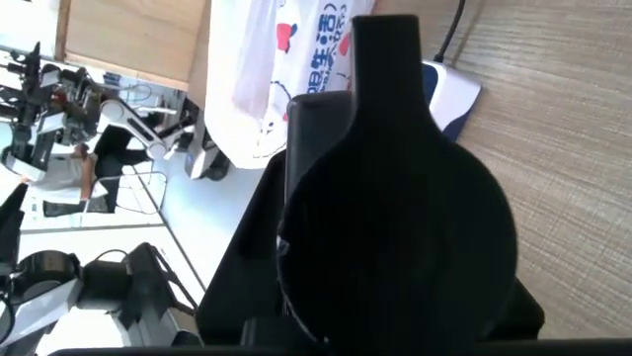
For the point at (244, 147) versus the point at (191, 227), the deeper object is the point at (191, 227).
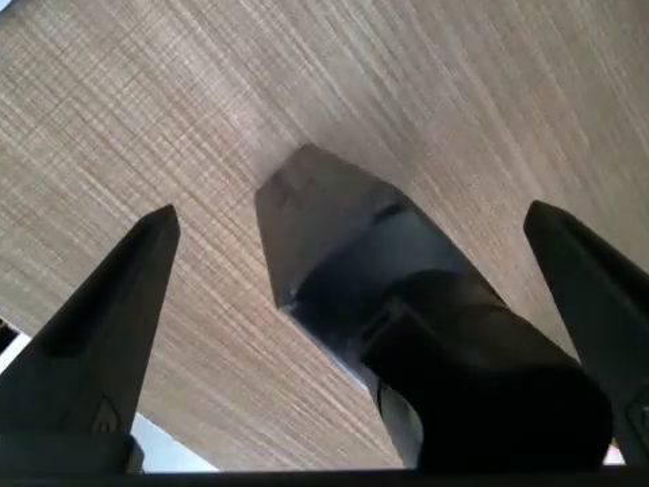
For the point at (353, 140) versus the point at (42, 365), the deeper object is the point at (353, 140).
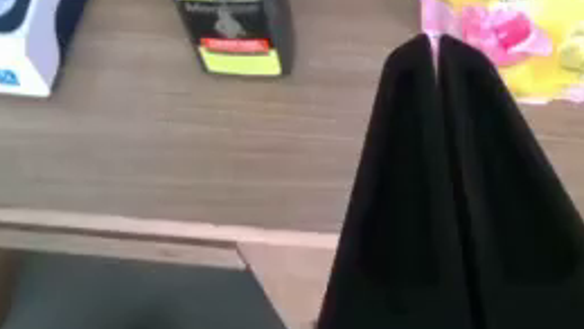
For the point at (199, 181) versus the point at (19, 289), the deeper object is the point at (19, 289).
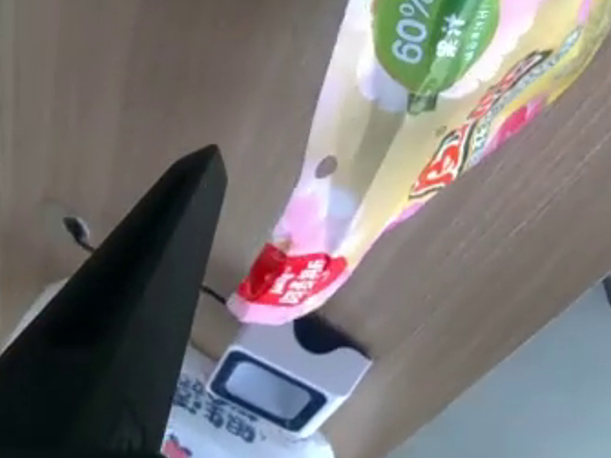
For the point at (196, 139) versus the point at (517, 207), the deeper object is the point at (196, 139).
